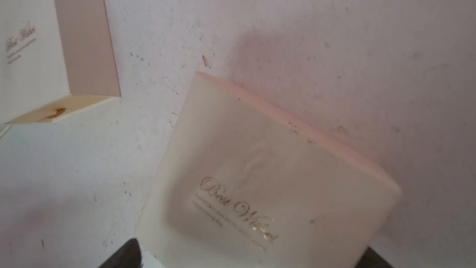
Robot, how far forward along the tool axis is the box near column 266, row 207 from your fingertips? approx. 0.6 centimetres
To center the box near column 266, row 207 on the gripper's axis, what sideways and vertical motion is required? right by 0.9 centimetres, up by 1.8 centimetres
